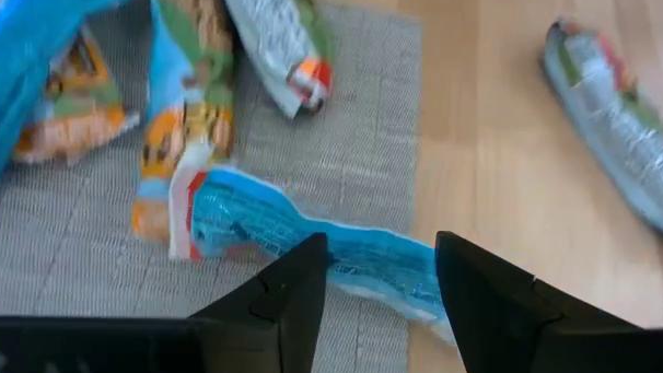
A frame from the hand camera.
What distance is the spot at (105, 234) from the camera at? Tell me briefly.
It's roughly 12.9 cm from the lens.
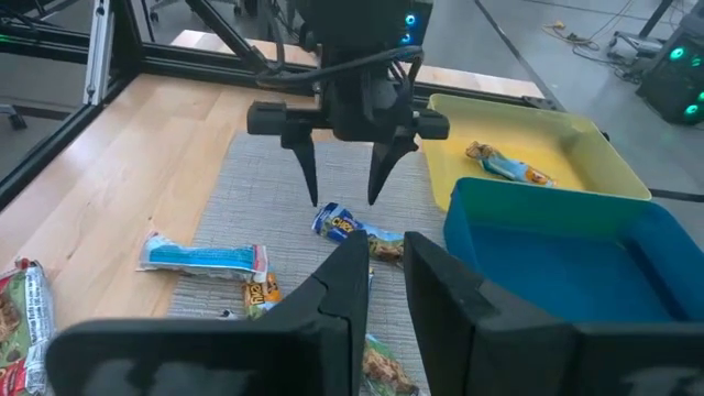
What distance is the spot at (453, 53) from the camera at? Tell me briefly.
It's roughly 299.1 cm from the lens.
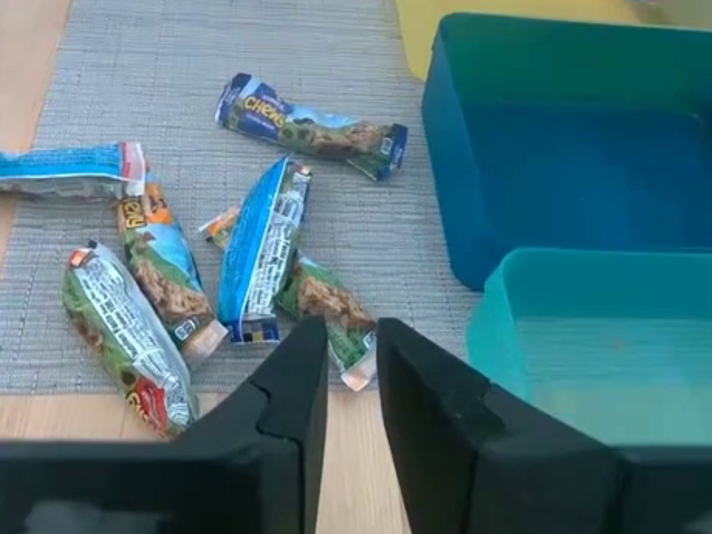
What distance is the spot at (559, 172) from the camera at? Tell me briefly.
It's roughly 38.4 cm from the lens.
